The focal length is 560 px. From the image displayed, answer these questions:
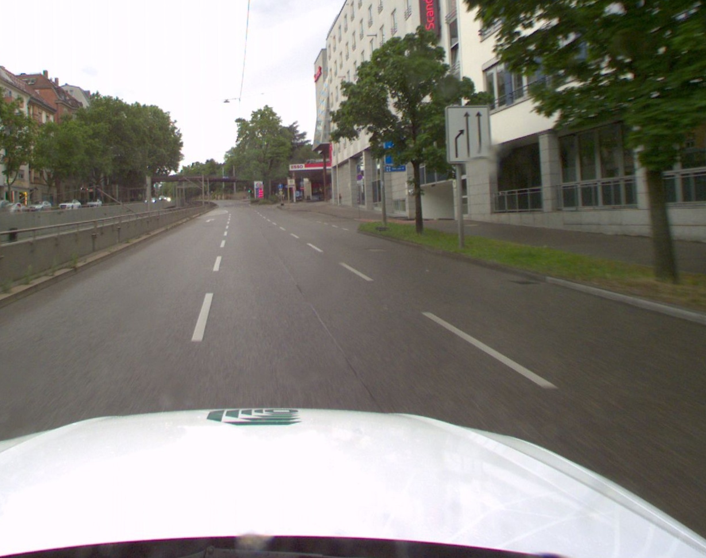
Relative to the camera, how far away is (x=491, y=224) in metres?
24.6

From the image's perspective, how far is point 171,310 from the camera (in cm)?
740

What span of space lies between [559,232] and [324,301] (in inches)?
537

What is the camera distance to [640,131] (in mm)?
8750

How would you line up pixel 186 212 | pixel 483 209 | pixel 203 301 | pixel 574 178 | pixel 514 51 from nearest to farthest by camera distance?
pixel 203 301, pixel 514 51, pixel 574 178, pixel 483 209, pixel 186 212

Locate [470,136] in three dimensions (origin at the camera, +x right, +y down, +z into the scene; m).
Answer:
(3.17, -3.98, 16.16)

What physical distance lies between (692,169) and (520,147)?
397 inches

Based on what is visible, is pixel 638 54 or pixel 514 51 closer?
pixel 638 54

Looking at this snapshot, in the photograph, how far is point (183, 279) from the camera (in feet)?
33.2

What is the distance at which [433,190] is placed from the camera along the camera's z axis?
3933 cm

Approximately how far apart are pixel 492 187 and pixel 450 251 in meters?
13.0

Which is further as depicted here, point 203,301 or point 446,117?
point 446,117

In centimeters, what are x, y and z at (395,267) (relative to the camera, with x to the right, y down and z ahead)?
(81, -28, 1235)

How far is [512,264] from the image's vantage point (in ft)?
39.8

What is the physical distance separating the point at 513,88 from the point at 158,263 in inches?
702

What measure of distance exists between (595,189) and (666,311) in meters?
13.1

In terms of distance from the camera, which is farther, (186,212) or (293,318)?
(186,212)

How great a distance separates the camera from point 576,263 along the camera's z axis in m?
12.3

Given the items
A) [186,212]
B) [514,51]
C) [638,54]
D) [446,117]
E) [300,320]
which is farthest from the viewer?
[186,212]

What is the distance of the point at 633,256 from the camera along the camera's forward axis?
13046 millimetres

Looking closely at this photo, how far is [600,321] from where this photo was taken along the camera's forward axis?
24.4 feet

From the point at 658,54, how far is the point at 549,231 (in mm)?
11353

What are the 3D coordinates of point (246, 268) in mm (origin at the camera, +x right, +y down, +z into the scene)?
(-2355, -204, 11947)
